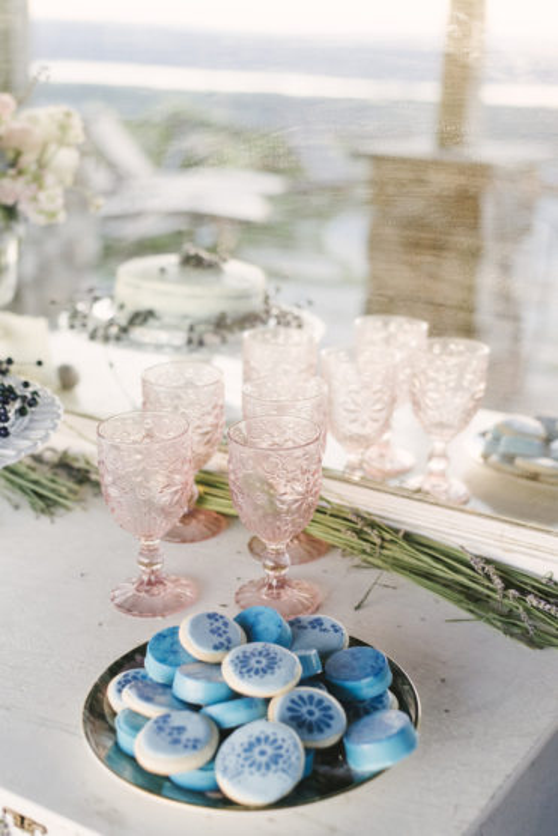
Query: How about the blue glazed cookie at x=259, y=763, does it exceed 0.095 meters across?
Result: No
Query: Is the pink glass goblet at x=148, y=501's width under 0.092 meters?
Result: Yes
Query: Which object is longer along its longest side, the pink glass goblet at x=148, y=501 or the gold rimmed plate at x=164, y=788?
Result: The gold rimmed plate
